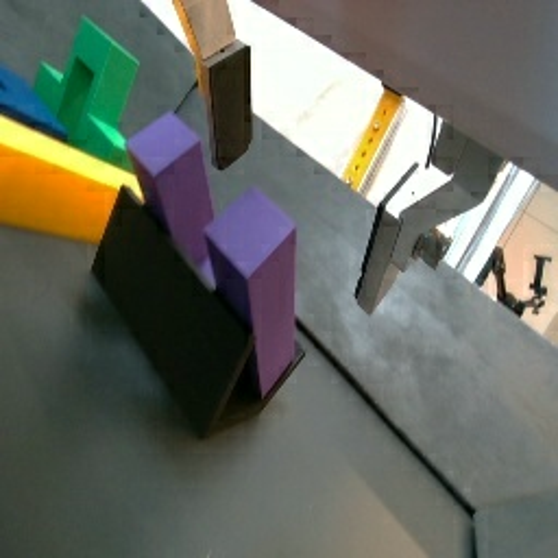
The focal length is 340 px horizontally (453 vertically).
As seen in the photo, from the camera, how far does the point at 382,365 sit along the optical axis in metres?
0.379

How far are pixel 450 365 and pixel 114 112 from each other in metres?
0.410

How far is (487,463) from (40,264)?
39.5cm

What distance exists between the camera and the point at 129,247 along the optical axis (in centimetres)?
20.5

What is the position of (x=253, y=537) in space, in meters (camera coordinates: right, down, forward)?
(-0.008, 0.084, 0.148)

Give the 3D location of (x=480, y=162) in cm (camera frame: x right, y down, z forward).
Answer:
(5.2, -2.2, 8.5)

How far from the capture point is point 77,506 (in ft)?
0.371

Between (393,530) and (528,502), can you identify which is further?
(528,502)

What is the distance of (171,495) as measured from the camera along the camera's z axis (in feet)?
0.454

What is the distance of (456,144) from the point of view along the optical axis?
0.088 m

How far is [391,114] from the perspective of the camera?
55.5 cm

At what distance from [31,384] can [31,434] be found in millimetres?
20

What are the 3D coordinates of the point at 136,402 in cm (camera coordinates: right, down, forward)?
(-6.6, 4.4, 16.4)

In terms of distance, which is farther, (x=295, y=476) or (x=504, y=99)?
(x=295, y=476)

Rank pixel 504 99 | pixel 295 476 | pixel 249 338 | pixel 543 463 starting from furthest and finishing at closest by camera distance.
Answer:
pixel 543 463, pixel 295 476, pixel 249 338, pixel 504 99

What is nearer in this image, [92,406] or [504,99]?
[504,99]

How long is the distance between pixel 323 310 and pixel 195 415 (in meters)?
0.259

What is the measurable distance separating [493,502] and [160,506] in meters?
0.321

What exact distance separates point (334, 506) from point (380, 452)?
11.1 centimetres

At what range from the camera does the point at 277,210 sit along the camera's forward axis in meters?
0.156

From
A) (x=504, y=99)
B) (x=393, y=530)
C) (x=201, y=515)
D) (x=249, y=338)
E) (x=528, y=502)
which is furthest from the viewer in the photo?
(x=528, y=502)

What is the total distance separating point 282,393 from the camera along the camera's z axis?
0.264 m

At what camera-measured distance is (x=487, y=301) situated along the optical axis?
0.425 m
